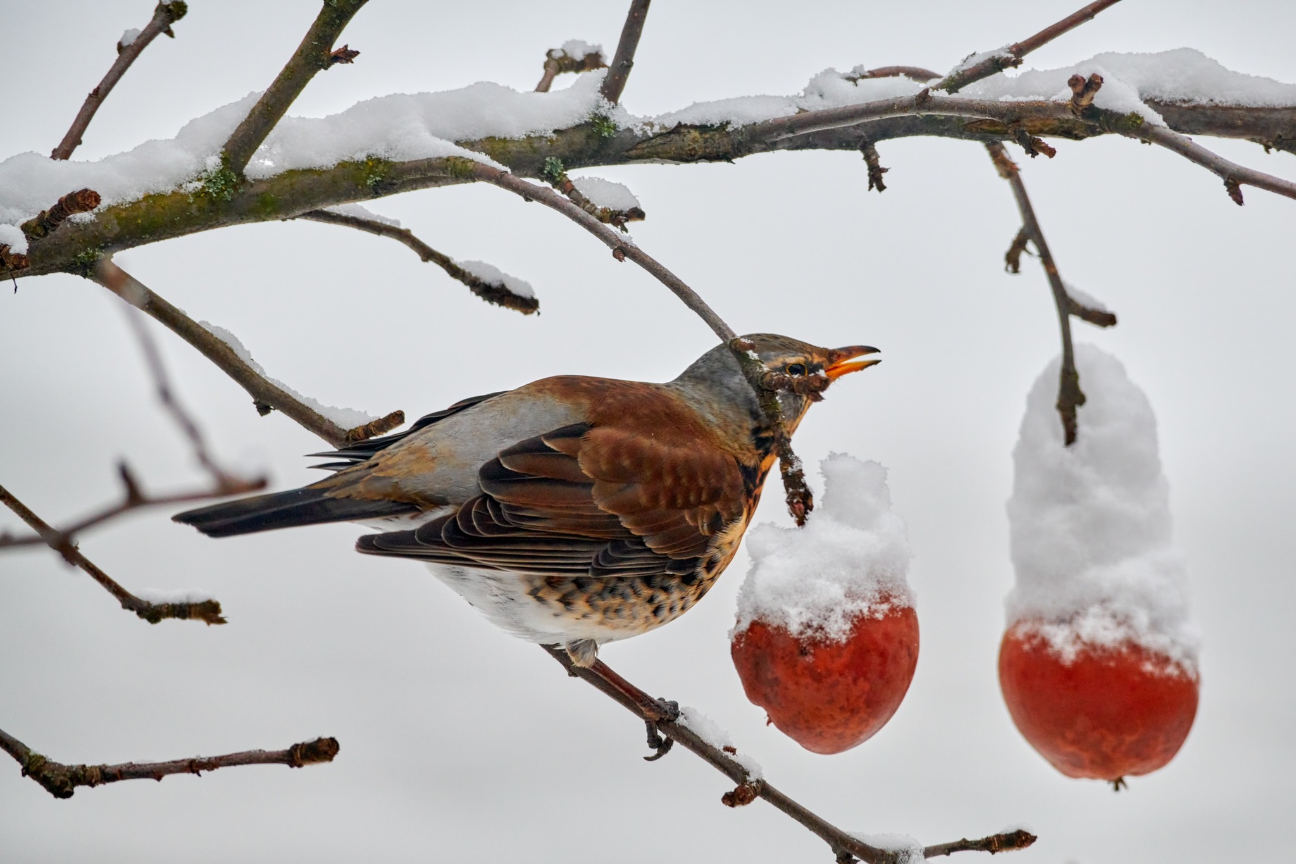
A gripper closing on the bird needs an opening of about 10 centimetres.
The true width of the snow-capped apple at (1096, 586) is 6 centimetres.
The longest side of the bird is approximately 25 centimetres.
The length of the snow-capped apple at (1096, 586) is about 14 centimetres.
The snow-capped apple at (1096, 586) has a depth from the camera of 50 centimetres.
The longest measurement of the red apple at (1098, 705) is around 6 centimetres.
